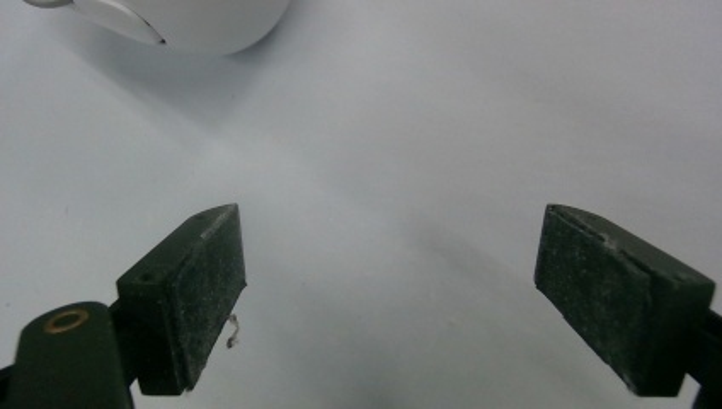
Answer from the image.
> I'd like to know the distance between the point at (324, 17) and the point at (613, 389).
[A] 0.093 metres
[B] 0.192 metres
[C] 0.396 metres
B
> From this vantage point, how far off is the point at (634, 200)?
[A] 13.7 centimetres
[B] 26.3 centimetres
A
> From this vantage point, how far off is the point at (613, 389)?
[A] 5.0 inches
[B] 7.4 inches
A
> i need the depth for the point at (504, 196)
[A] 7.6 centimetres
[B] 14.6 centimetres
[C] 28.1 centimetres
B
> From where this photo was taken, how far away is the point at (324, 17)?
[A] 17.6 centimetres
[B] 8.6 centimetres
A
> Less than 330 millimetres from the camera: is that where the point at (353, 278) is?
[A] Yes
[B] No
A
